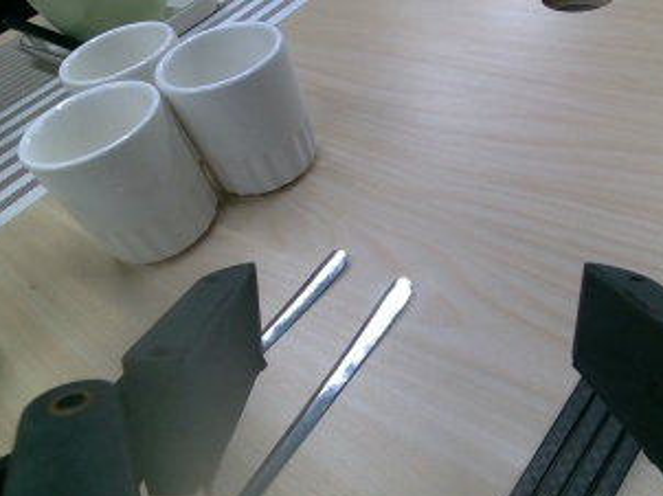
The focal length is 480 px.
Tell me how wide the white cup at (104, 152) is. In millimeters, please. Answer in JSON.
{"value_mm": 56}
